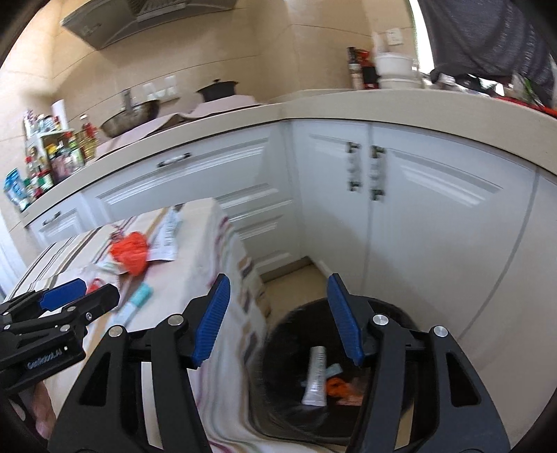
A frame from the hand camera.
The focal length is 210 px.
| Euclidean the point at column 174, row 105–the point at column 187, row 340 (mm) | 1271 |
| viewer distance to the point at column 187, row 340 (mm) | 67 |
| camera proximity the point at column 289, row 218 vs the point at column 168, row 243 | point at column 168, row 243 |
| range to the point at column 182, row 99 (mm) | 968 |
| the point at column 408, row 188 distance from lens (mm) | 349 |
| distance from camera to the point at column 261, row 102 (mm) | 1141 |
